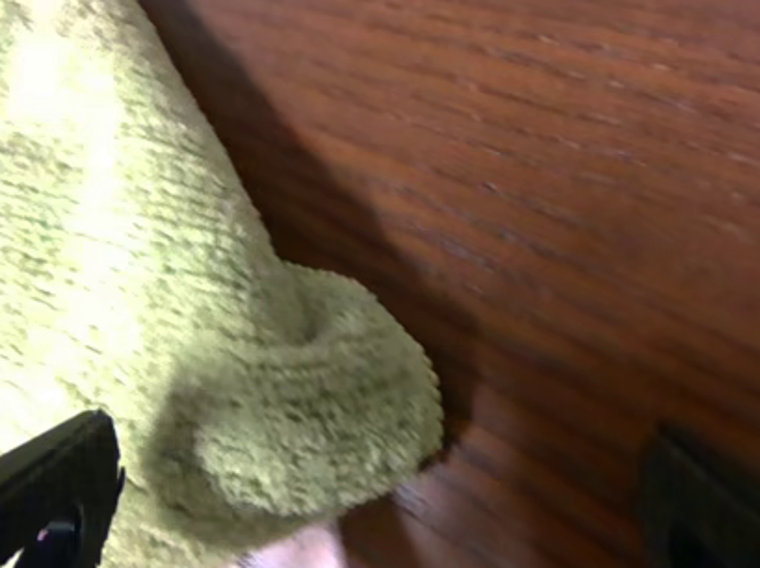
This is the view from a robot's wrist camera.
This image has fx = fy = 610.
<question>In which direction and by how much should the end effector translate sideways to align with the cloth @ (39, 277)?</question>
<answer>8.0 centimeters to the left</answer>
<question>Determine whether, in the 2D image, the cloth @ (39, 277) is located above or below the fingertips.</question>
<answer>above</answer>
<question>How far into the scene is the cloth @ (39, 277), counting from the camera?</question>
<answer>14.2 centimeters</answer>
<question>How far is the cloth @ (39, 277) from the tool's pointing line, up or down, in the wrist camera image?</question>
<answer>0.5 centimeters up</answer>
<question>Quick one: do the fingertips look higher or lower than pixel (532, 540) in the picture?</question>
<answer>higher</answer>
